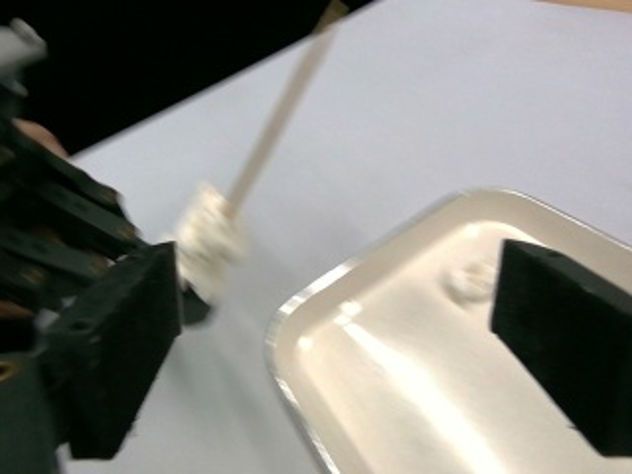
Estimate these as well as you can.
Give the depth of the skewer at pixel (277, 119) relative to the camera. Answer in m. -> 0.365
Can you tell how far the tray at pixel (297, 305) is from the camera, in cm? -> 20.6
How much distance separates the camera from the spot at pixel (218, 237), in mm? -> 158
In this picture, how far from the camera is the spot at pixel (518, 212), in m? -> 0.218
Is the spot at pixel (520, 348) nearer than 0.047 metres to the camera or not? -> nope
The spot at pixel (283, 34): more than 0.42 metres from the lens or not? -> yep
